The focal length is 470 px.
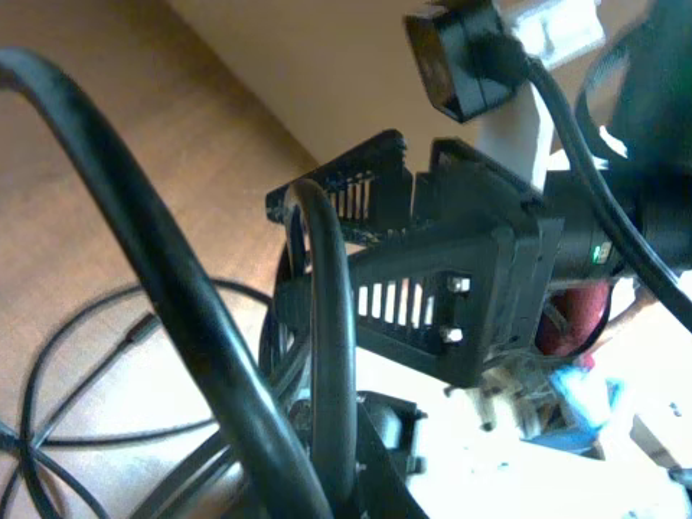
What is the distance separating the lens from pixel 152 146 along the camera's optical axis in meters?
0.557

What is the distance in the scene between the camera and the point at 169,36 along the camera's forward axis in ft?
2.285

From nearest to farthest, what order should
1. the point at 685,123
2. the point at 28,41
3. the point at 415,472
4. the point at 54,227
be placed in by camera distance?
the point at 685,123 → the point at 415,472 → the point at 54,227 → the point at 28,41

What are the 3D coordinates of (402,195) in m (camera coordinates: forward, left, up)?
(0.248, -0.030, 0.034)

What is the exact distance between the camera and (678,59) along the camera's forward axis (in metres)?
0.174

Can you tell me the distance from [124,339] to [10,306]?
0.092m

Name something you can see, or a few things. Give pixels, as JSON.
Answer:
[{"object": "thick cable", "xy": [163, 274]}]

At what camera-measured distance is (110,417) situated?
37.1 centimetres

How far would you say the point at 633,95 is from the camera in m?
0.191

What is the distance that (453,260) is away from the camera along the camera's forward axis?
0.498ft

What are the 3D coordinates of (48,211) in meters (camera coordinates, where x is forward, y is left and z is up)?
(0.417, 0.271, 0.044)

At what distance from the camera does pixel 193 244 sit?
52.9 cm

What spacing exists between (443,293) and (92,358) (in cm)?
33.6

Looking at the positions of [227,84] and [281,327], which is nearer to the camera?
[281,327]

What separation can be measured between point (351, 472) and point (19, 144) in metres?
0.493

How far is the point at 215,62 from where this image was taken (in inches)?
29.96

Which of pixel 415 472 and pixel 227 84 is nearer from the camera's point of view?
pixel 415 472

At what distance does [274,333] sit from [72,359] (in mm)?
281
